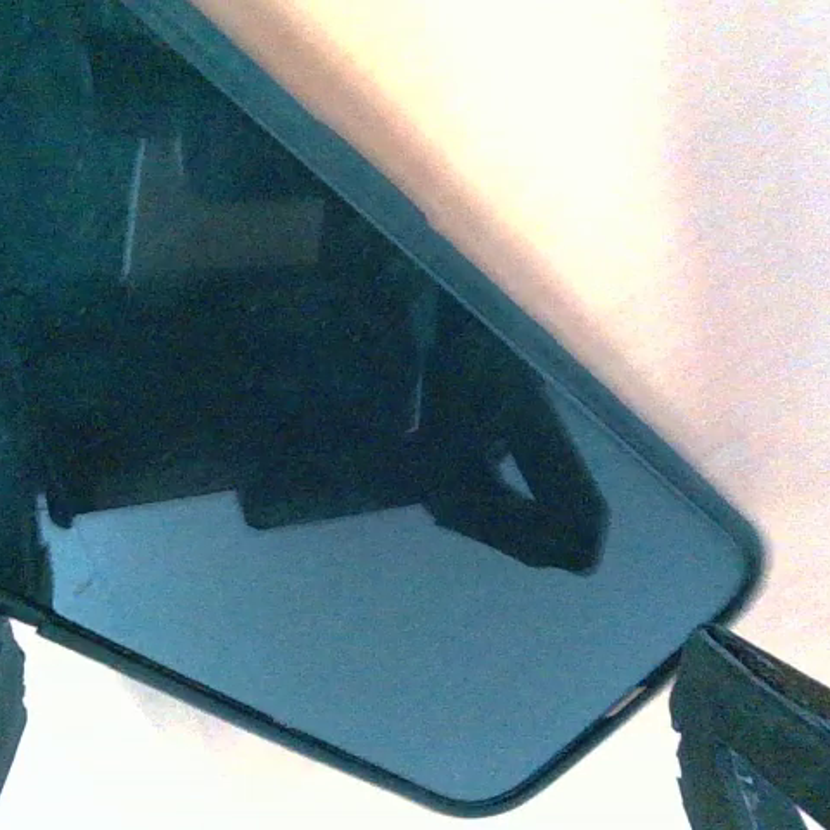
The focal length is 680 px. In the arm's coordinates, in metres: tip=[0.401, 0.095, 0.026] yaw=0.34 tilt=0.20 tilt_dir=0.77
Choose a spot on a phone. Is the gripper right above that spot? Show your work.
Phone: at (147, 376)
Spot straight below the gripper: (338, 589)
Error right in the image ~ -0.025 m
Error up in the image ~ 0.038 m
Image right, in the arm's axes = (cos(yaw), sin(yaw)) = (cos(0.34), sin(0.34)) = (0.943, 0.333)
Image up, in the arm's axes = (-sin(yaw), cos(yaw)) = (-0.333, 0.943)
Move = error right * image right + error up * image up = -0.025 * (0.943, 0.333) + 0.038 * (-0.333, 0.943) = (-0.036, 0.028) m
Target = tip + move = (0.401, 0.095) + (-0.036, 0.028) = (0.365, 0.123) m
Length of the move = sqrt((-0.036)**2 + 0.028**2) = 0.046 m
Lined up (within 0.02 m)? 0.046 >= 0.02, so no
